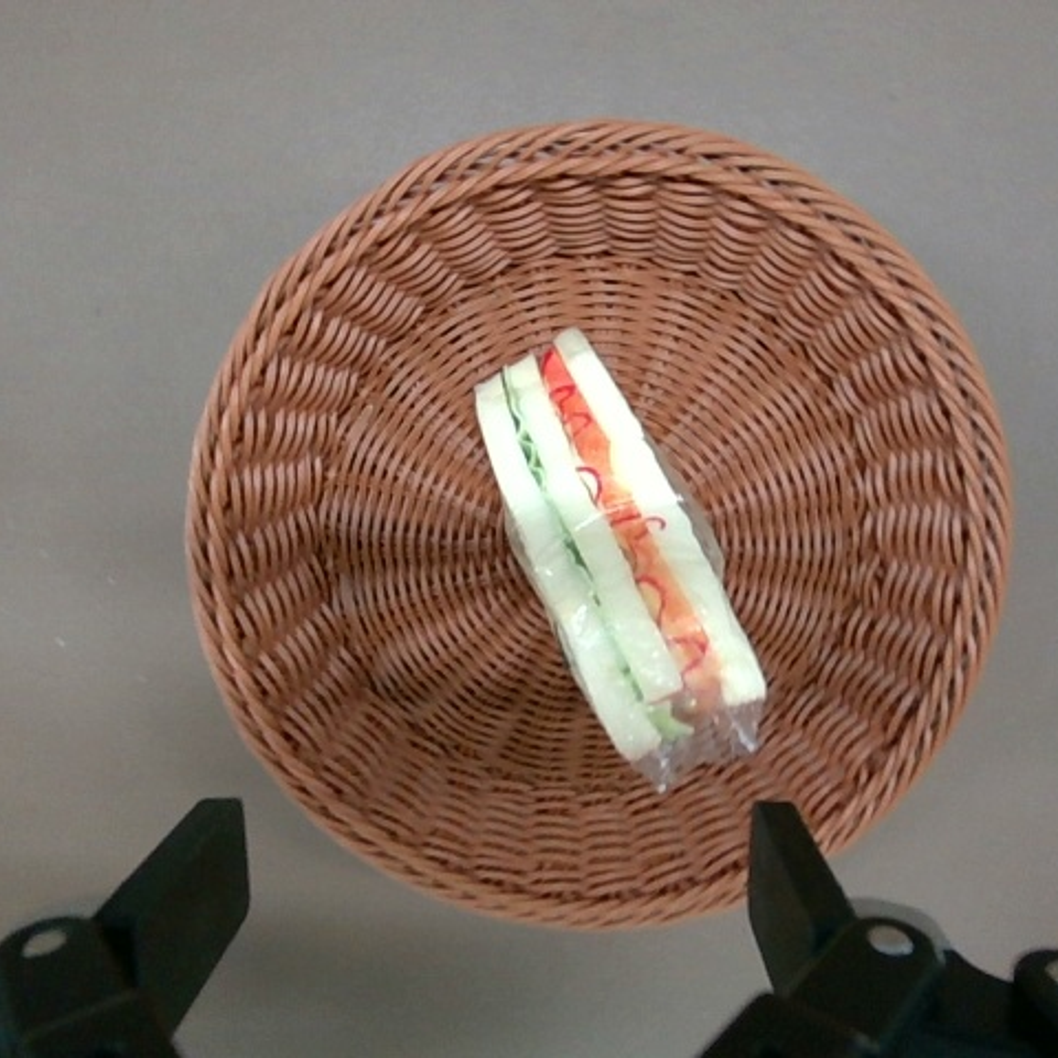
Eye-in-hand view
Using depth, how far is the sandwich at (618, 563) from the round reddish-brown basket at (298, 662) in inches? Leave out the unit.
5.8
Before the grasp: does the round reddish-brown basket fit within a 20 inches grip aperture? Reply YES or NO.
YES
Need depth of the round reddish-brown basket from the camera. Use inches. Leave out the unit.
13.0
